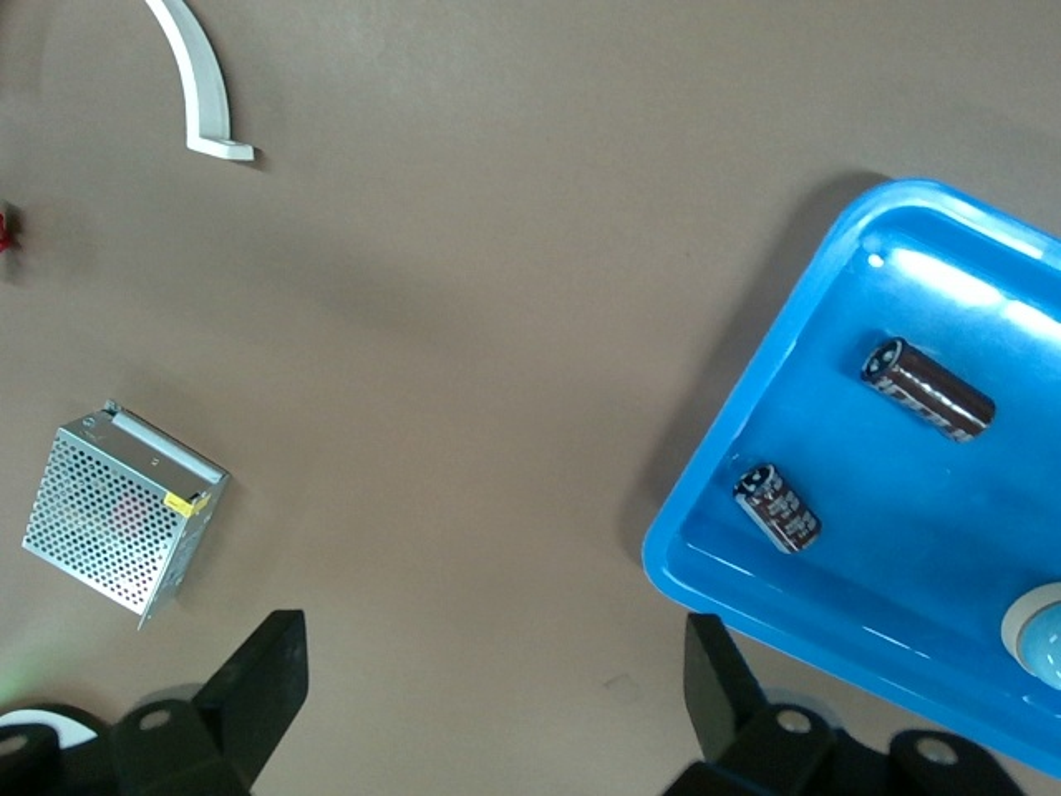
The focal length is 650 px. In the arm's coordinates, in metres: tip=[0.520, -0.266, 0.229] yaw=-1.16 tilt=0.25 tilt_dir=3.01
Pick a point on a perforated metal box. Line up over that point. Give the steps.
Perforated metal box: at (126, 498)
Where the gripper would land: (569, 389)
Error right in the picture: about -0.287 m
Error up in the picture: about -0.069 m
Picture right, in the arm's axes = (cos(yaw), sin(yaw)) = (cos(-1.16), sin(-1.16)) = (0.399, -0.917)
Picture up, in the arm's axes = (-sin(yaw), cos(yaw)) = (0.917, 0.399)
Move = error right * picture right + error up * picture up = -0.287 * (0.399, -0.917) + (-0.069) * (0.917, 0.399) = (-0.178, 0.236) m
New position = tip + move = (0.520, -0.266) + (-0.178, 0.236) = (0.342, -0.030) m
Distance to move = sqrt((-0.178)^2 + 0.236^2) = 0.296 m
Lined up before the move (within 0.02 m)? 0.296 >= 0.02, so no
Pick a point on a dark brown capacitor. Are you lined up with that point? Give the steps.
Dark brown capacitor: at (897, 368)
Where the gripper would land: (569, 389)
Error right in the picture: about 0.172 m
Error up in the picture: about 0.023 m
Picture right, in the arm's axes = (cos(yaw), sin(yaw)) = (cos(-1.16), sin(-1.16)) = (0.399, -0.917)
Picture up, in the arm's axes = (-sin(yaw), cos(yaw)) = (0.917, 0.399)
Move = error right * picture right + error up * picture up = 0.172 * (0.399, -0.917) + 0.023 * (0.917, 0.399) = (0.090, -0.149) m
New position = tip + move = (0.520, -0.266) + (0.090, -0.149) = (0.610, -0.415) m
Distance to move = sqrt(0.090^2 + (-0.149)^2) = 0.174 m
Lined up (within 0.02 m)? 0.174 >= 0.02, so no
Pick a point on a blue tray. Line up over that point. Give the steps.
Blue tray: at (940, 529)
Where the gripper would land: (569, 389)
Error right in the picture: about 0.223 m
Error up in the picture: about -0.084 m
Picture right, in the arm's axes = (cos(yaw), sin(yaw)) = (cos(-1.16), sin(-1.16)) = (0.399, -0.917)
Picture up, in the arm's axes = (-sin(yaw), cos(yaw)) = (0.917, 0.399)
Move = error right * picture right + error up * picture up = 0.223 * (0.399, -0.917) + (-0.084) * (0.917, 0.399) = (0.012, -0.238) m
New position = tip + move = (0.520, -0.266) + (0.012, -0.238) = (0.532, -0.504) m
Distance to move = sqrt(0.012^2 + (-0.238)^2) = 0.238 m
Lined up before the move (within 0.02 m)? 0.238 >= 0.02, so no
